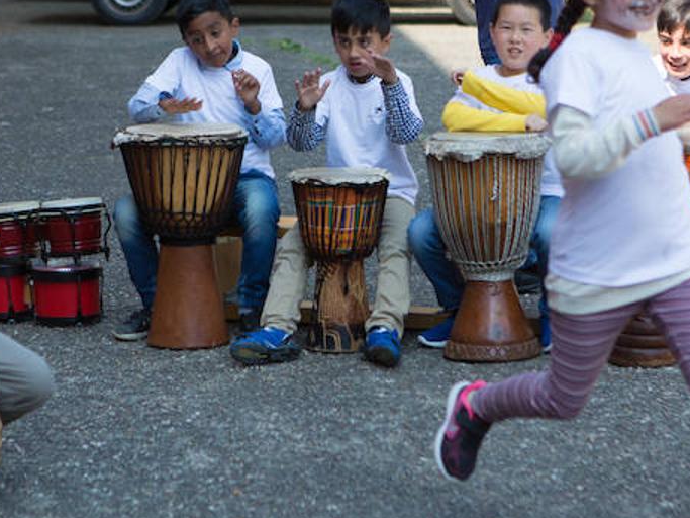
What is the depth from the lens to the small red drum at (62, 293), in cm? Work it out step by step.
Edge pixels: (31, 293), (102, 293)
Real size across the line of sight: about 24.4 cm
Size in the image = 102 - 31 = 71 px
Focal length: about 1650 px
Distance from the camera = focal length * real size / size in the image = 1650 * 24.4 / 71 = 567.0 cm
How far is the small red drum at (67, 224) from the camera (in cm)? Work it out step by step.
Edge pixels: (34, 226), (109, 226)
Real size across the line of sight: about 26.8 cm
Size in the image = 109 - 34 = 75 px
Distance from the camera = focal length * real size / size in the image = 1650 * 26.8 / 75 = 589.6 cm
